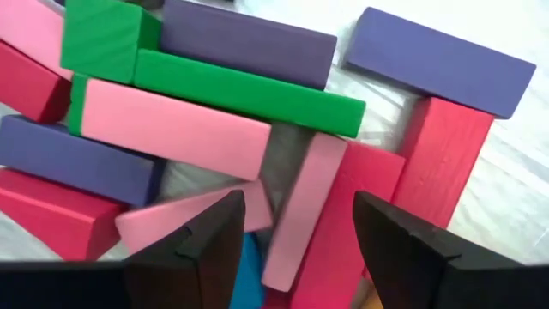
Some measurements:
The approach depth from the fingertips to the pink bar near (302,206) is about 0.4 inches.
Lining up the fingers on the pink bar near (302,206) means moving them 0.1 inches to the right and 0.3 inches down.
